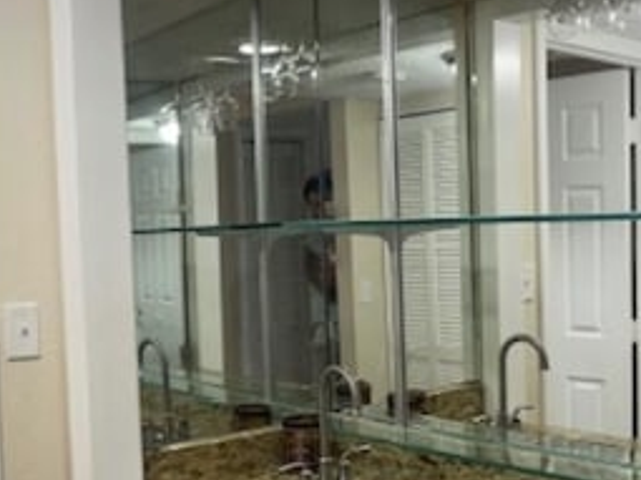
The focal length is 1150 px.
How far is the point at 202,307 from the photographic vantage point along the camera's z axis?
131 inches

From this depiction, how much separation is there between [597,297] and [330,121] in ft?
3.42

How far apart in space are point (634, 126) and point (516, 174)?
1.38 ft

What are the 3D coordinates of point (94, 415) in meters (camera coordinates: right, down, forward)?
(-0.46, 0.36, 2.32)

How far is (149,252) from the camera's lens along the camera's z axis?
3.26 meters

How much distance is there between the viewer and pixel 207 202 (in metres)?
3.35

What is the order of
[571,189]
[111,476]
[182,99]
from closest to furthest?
[111,476], [571,189], [182,99]

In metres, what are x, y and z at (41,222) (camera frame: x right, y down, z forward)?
(-0.57, -0.04, 2.36)

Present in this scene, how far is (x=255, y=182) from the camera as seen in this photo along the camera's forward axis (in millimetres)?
3335

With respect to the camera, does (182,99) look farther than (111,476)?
Yes

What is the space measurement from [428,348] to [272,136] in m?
0.80

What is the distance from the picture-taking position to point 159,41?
10.7 ft

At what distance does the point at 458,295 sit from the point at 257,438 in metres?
0.64

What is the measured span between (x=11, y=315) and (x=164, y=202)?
106 cm

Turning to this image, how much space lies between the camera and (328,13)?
3.37 metres

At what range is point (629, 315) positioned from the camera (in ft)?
8.24

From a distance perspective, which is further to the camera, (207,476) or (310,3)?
(310,3)

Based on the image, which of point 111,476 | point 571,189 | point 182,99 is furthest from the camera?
point 182,99

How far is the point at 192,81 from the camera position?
11.0 feet

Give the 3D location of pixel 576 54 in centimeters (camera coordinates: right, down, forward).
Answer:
(61, -44, 284)

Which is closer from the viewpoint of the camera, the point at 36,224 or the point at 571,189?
the point at 36,224

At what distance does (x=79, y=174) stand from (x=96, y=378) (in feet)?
1.35

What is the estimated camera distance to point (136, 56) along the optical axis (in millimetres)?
3210
